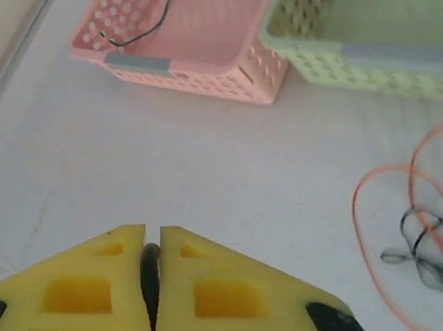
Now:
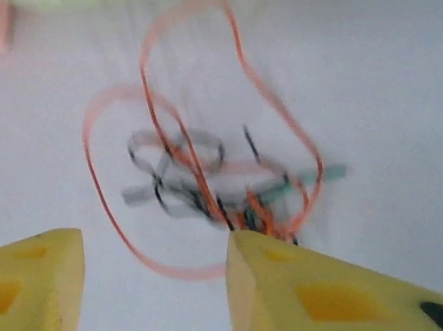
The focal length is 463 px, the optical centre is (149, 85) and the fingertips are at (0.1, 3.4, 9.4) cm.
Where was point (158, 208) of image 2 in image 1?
[414, 273]
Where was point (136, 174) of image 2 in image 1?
[391, 240]
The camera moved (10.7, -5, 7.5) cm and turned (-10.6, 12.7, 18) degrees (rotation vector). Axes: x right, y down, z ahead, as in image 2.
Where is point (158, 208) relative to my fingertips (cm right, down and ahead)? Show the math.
Match in image 1: (414, 273)
Lens distortion: small
Corrected for the turn = (414, 273) rotated by (10.6, -12.7, -18) degrees = (311, 104)
Disparity in x = 311 - 158 = 153 px
Pixels from centre = 311 - 149 = 162 px
Depth = (focal length * move right - pixels from centre * move ahead) / disparity = (463 * 10.7 - 162 * 7.5) / 153 = (4954.1 - 1215) / 153 = 3739.1 / 153 = 24.4 cm
Right of the camera = (x - centre x) * depth / focal length = (158 - 149) * 24.4 / 463 = 0.5 cm
Down from the camera = (y - centre y) * depth / focal length = (208 - 85) * 24.4 / 463 = 6.5 cm
From the fingertips = (right, down, depth) - fingertips = (0.5, 6.5, 24.4) - (0.1, 3.4, 9.4) = (0.4, 3.1, 15.0) cm
Between the fingers? no
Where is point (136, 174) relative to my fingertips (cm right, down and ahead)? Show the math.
Match in image 1: (391, 240)
Lens distortion: small
Corrected for the turn = (391, 240) rotated by (10.6, -12.7, -18) degrees = (287, 84)
Disparity in x = 287 - 136 = 151 px
Pixels from centre = 287 - 149 = 138 px
Depth = (focal length * move right - pixels from centre * move ahead) / disparity = (463 * 10.7 - 138 * 7.5) / 151 = (4954.1 - 1035) / 151 = 3919.1 / 151 = 26.0 cm
Right of the camera = (x - centre x) * depth / focal length = (136 - 149) * 26.0 / 463 = -0.7 cm
Down from the camera = (y - centre y) * depth / focal length = (174 - 85) * 26.0 / 463 = 5.0 cm
From the fingertips = (right, down, depth) - fingertips = (-0.7, 5.0, 26.0) - (0.1, 3.4, 9.4) = (-0.8, 1.6, 16.6) cm
Between the fingers? no
